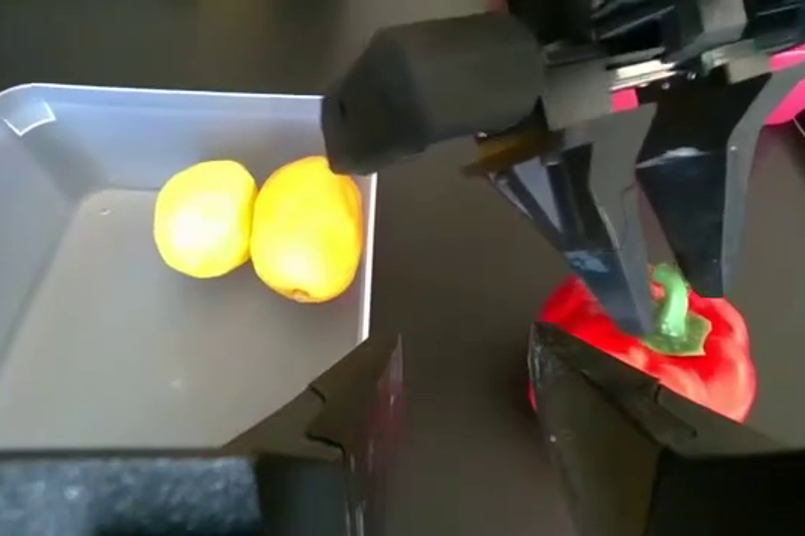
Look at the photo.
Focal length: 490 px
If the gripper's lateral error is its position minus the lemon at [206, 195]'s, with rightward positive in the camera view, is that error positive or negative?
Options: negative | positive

positive

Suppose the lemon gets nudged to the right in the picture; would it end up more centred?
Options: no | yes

yes

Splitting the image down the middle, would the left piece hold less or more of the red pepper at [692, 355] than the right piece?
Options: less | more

less

